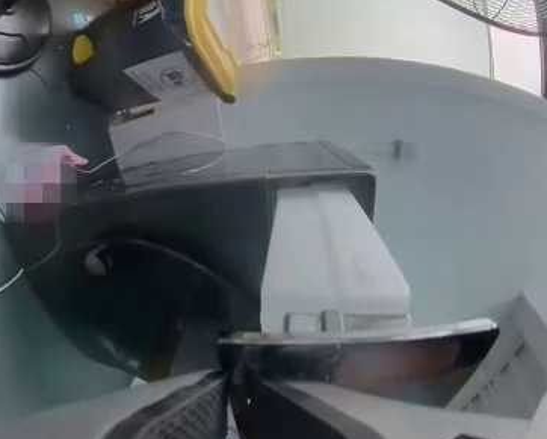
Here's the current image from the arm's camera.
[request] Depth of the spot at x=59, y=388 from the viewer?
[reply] 43.9 cm
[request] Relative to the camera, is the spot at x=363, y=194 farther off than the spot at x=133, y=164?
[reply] No
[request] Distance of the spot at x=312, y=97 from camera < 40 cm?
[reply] No
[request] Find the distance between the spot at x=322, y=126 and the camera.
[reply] 95.0 cm
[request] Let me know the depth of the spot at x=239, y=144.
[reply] 98.0 cm
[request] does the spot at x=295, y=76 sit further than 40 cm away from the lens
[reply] Yes
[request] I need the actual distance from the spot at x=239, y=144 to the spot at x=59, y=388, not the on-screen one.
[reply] 120.1 cm
